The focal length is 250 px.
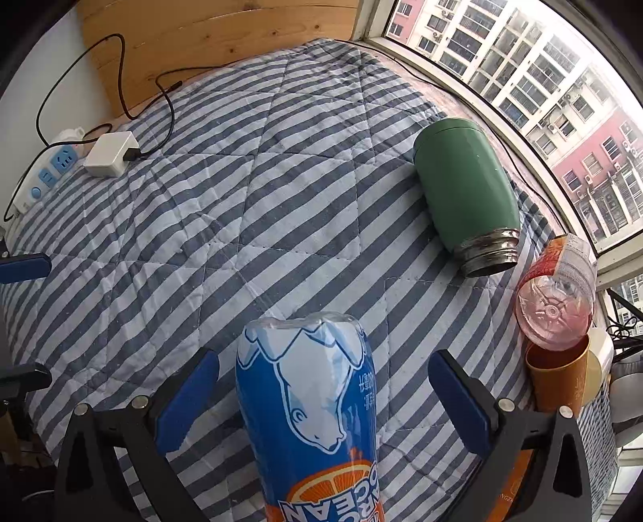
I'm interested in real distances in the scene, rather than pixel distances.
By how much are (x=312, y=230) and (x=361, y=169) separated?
7.6 centimetres

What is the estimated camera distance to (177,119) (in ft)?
0.621

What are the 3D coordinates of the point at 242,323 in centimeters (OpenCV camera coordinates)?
(-4.9, 2.8, 14.7)

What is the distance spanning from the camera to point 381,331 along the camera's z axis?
0.160 m

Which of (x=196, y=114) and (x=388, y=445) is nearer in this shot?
(x=388, y=445)

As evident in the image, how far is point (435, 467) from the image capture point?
5.38 inches

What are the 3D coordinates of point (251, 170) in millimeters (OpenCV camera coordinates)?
(-57, -88, 181)

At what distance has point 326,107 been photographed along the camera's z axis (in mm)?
218

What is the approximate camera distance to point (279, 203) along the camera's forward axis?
0.574 feet

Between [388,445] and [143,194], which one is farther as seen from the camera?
[143,194]

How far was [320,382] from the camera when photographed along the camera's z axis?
0.089 meters

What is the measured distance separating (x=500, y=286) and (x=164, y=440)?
25.9cm

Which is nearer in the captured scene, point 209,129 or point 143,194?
point 143,194

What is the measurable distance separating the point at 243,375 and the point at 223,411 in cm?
5.9

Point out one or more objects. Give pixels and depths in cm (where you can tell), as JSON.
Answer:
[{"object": "green thermos", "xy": [466, 189], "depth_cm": 14.9}, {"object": "cream cup", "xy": [601, 361]}, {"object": "clear pink bottle", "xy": [557, 305]}, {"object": "striped quilt", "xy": [257, 225], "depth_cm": 16.8}, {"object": "orange paper cup", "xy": [557, 378]}]

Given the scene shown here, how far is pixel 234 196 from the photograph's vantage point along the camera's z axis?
0.565 feet

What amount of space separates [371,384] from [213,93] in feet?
1.045

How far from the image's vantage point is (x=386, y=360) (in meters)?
0.155
